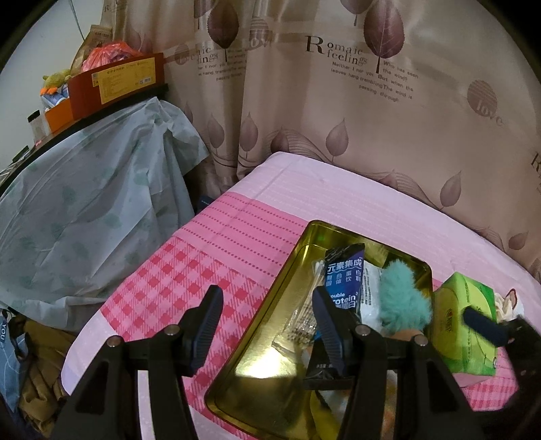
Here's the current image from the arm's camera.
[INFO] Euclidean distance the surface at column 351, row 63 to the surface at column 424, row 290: 40.9 centimeters
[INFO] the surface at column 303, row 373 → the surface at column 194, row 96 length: 72.6 centimeters
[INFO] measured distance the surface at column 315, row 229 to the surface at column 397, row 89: 32.5 centimeters
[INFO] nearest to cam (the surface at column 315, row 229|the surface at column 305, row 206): the surface at column 315, row 229
